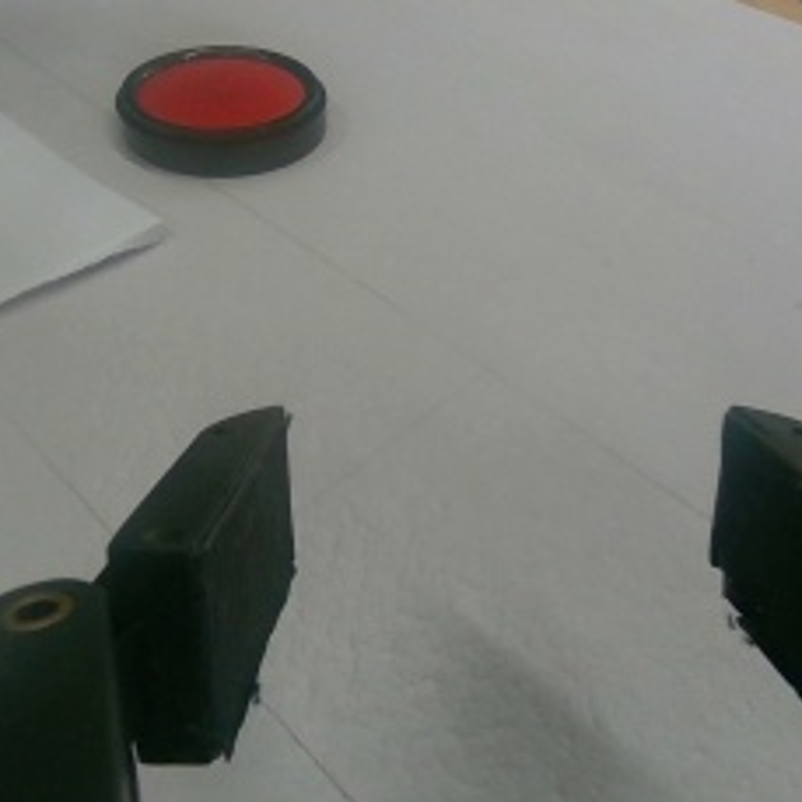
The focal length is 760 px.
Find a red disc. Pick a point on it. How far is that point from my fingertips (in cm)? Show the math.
Where the fingertips would meet: pixel (496, 463), depth ~ 11.2 cm
Red disc: pixel (218, 92), depth ~ 25.5 cm
Ahead = object depth - fingertip depth = 25.5 - 11.2 = 14.3 cm
Right of the fingertips ~ -8.2 cm
Down from the fingertips ~ -11.6 cm
Distance = sqrt(ahead**2 + right**2 + down**2) = sqrt(14.3**2 + (-8.2)**2 + (-11.6)**2) = 20.2 cm
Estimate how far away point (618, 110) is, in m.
0.29
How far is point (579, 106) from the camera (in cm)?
29.1
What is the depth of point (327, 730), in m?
0.13
